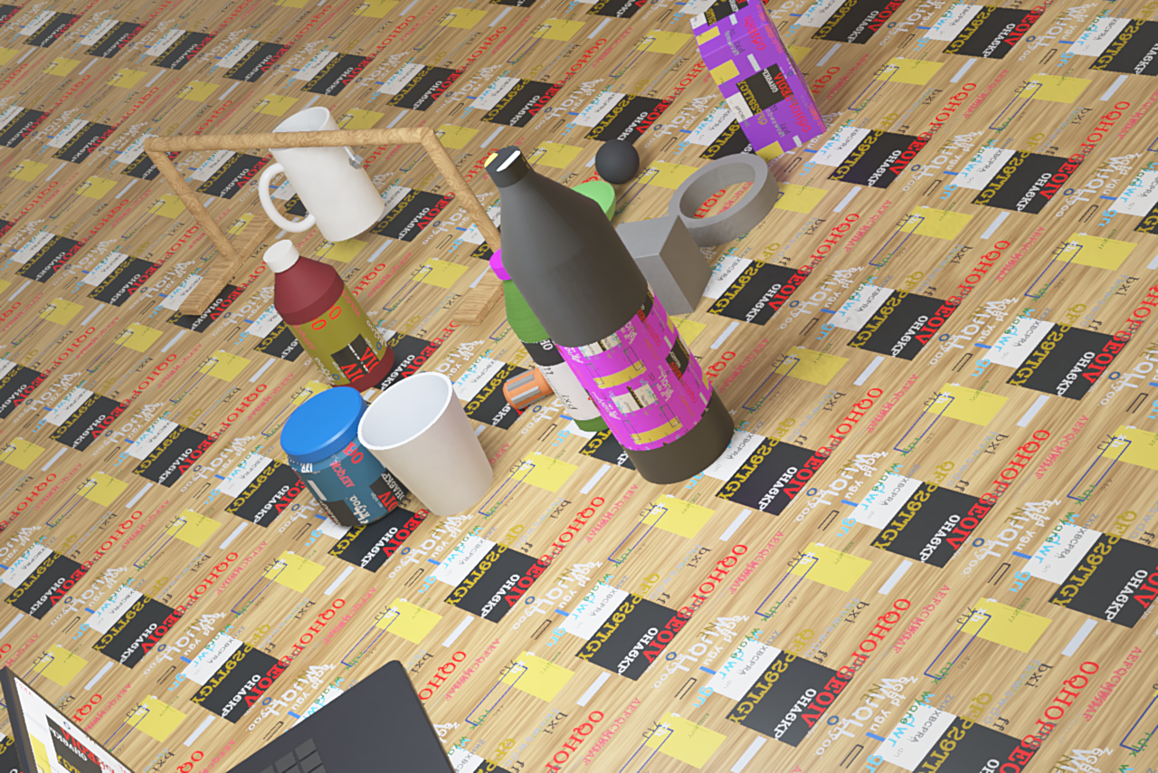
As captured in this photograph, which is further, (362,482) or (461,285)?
(461,285)

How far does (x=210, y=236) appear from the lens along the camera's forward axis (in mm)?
2720

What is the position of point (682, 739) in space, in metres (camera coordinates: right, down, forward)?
(0.074, 0.252, 1.874)

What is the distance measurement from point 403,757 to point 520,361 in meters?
0.471

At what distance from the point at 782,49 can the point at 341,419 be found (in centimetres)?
51.3

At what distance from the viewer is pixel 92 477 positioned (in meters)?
2.563

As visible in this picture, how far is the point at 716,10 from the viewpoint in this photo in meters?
2.370

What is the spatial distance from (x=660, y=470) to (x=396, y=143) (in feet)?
1.587

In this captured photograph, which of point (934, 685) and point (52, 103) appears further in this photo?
point (52, 103)

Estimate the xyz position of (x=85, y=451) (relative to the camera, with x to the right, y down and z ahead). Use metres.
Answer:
(-0.492, 0.064, 2.609)

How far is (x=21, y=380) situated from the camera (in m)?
2.790

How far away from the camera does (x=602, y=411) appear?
2075 millimetres

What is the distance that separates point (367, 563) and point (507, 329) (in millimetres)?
287

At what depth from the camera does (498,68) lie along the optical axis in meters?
2.785

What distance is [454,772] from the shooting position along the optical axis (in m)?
1.953

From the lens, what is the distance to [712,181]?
7.824 ft

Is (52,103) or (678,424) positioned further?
(52,103)
